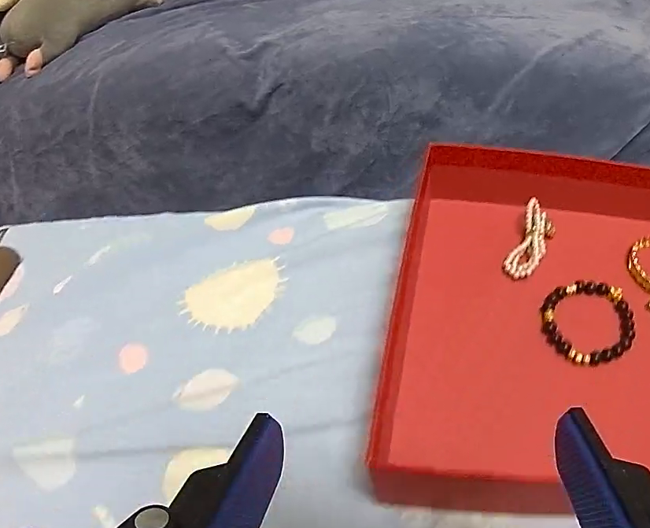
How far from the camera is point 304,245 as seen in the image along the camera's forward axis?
13.43 inches

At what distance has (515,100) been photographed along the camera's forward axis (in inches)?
26.64

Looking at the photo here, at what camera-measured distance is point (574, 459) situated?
0.301 feet

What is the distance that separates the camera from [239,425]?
24.3 cm

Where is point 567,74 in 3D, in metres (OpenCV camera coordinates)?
(0.359, -0.302, 0.645)

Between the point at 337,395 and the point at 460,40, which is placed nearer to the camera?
the point at 337,395

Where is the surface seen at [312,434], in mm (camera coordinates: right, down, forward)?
(-8, 85, 234)

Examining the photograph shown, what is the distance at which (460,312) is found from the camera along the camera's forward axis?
281mm

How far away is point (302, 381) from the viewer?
259mm

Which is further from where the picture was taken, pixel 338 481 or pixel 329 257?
pixel 329 257

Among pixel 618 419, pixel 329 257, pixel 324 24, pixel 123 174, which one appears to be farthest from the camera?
pixel 123 174

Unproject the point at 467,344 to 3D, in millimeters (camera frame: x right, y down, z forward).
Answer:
(80, 45, 263)

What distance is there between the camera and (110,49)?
2.667ft

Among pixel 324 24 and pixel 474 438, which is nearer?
pixel 474 438

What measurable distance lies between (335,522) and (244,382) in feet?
0.309

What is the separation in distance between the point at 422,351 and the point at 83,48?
0.947 metres

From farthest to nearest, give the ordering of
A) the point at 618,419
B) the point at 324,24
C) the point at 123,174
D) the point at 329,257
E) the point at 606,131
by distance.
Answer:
the point at 123,174, the point at 324,24, the point at 606,131, the point at 329,257, the point at 618,419

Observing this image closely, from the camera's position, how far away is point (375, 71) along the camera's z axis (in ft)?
2.297

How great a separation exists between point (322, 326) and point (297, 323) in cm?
1.5

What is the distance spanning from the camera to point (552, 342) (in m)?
0.253

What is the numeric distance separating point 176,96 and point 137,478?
0.681m

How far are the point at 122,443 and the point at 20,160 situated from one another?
0.866 m

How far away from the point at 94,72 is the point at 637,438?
0.943 metres
